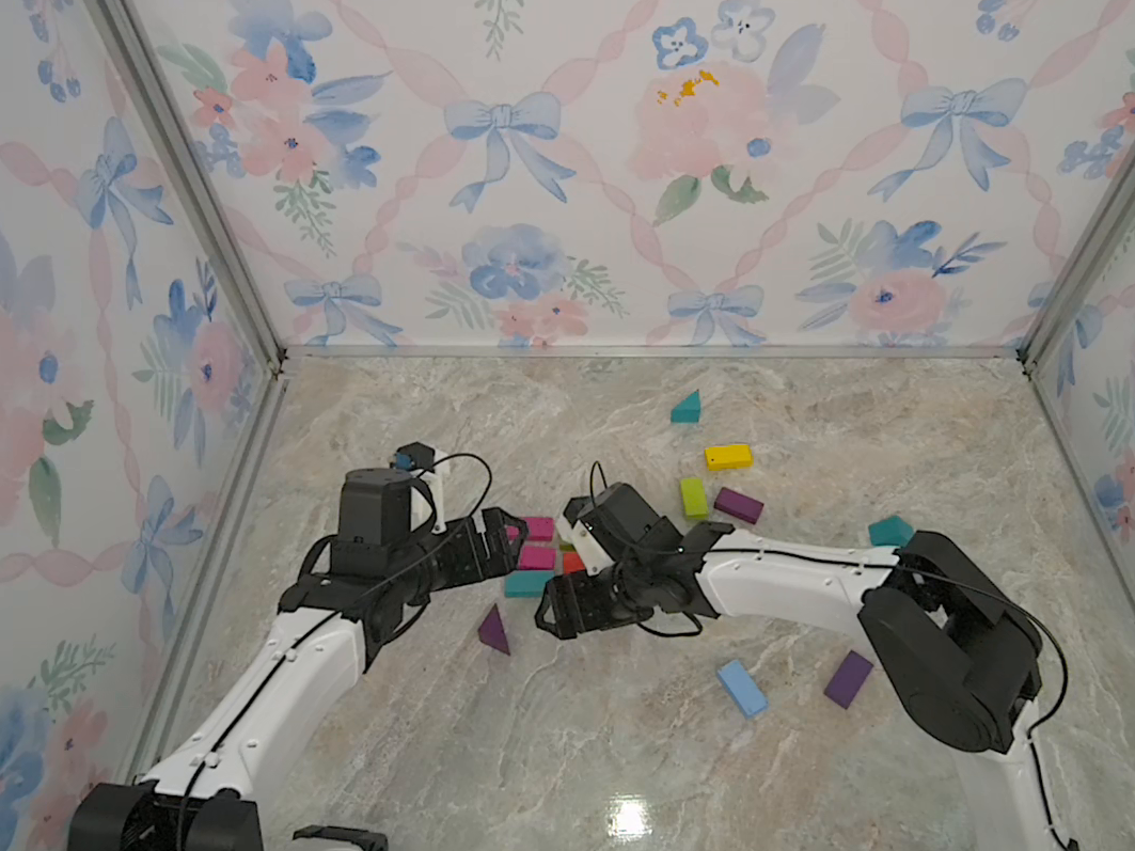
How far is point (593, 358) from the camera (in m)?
1.235
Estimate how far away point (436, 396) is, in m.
1.183
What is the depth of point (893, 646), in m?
0.532
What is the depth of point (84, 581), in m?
0.826
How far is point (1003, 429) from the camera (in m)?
1.145
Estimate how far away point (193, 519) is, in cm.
106.1
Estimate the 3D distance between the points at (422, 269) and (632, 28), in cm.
44.8
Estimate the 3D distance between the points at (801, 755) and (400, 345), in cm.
83.3
